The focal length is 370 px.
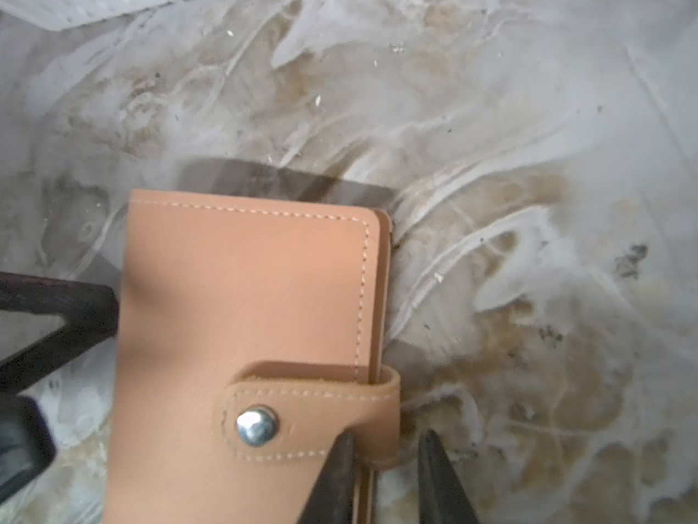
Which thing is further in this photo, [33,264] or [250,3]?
[33,264]

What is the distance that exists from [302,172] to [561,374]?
0.089m

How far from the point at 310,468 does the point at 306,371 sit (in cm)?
2.4

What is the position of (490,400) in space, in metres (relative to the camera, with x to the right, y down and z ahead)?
(0.038, 0.034, 0.096)

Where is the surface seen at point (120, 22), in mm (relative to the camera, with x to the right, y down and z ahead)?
(-82, -82, 141)

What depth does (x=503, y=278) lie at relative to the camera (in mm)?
94

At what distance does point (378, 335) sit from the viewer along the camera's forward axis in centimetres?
9.9

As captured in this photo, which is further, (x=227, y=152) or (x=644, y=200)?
(x=227, y=152)

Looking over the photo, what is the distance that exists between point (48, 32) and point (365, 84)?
134 millimetres

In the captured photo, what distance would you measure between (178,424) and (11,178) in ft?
0.404

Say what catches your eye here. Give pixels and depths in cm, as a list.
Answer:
- strap (308, 399): 9.6 cm
- round snap (256, 425): 9.8 cm

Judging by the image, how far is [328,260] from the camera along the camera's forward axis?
0.319ft

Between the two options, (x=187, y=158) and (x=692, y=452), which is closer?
(x=692, y=452)

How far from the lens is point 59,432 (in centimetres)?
15.0

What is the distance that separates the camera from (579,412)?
0.088 metres

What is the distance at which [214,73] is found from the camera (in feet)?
0.414

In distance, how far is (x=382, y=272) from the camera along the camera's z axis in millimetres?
98

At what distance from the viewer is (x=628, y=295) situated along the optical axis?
0.084m
